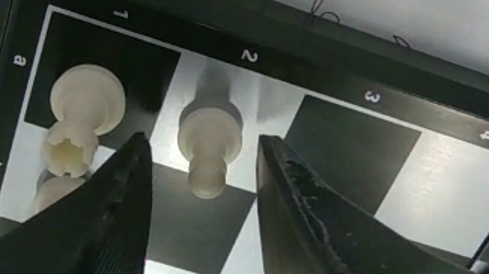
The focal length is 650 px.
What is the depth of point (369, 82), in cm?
15.6
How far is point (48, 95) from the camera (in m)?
0.160
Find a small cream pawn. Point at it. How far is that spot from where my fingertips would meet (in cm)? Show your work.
Where the fingertips would meet: at (205, 146), depth ≈ 14.9 cm
Small cream pawn: at (209, 137), depth ≈ 15.3 cm
Forward = object depth − fingertip depth = 15.3 − 14.9 = 0.4 cm
Right of the fingertips ≈ 0.1 cm
Down from the fingertips ≈ -0.1 cm
Distance = √(forward² + right² + down²) = √(0.4² + 0.1² + (-0.1)²) = 0.4 cm
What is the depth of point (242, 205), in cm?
17.3
